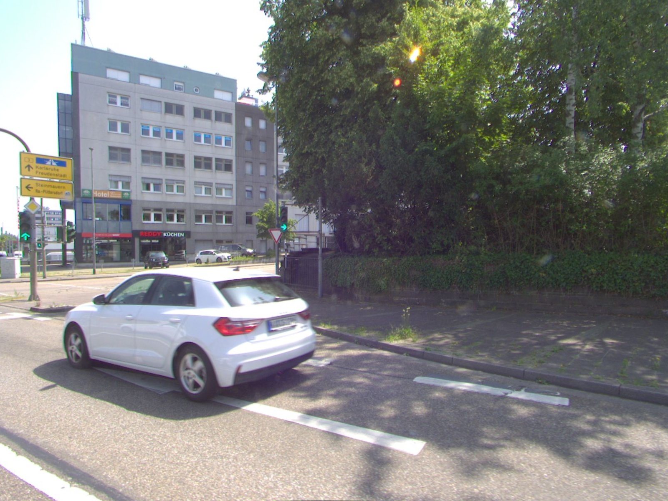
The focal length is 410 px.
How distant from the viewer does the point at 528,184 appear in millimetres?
10210

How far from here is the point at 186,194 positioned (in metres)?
49.7

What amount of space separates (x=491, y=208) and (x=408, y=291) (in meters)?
3.08

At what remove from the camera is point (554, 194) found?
980 cm

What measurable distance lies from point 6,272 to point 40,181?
72.5 ft

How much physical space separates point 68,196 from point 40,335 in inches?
402

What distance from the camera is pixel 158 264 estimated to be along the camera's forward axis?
3805 cm

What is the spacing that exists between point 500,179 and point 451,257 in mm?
2313

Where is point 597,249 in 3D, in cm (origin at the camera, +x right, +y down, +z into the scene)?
(612, -3, 972)

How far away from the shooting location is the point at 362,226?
44.6 feet

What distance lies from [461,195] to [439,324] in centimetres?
370

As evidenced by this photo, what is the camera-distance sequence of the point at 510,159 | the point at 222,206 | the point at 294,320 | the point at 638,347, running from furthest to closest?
the point at 222,206
the point at 510,159
the point at 638,347
the point at 294,320

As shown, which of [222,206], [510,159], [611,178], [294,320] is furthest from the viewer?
[222,206]

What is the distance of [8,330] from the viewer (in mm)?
8829

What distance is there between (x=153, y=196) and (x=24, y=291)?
97.1 ft

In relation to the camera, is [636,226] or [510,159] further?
[510,159]

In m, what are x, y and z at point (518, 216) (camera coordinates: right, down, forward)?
(4.66, -0.83, 10.51)

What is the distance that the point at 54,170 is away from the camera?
16.1 meters

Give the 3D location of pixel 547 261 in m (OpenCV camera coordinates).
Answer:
(5.11, 0.25, 9.96)

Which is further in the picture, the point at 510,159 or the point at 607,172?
the point at 510,159

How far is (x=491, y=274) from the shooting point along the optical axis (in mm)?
10659

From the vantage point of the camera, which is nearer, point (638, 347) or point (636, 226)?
point (638, 347)

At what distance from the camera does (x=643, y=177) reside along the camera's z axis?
8859mm
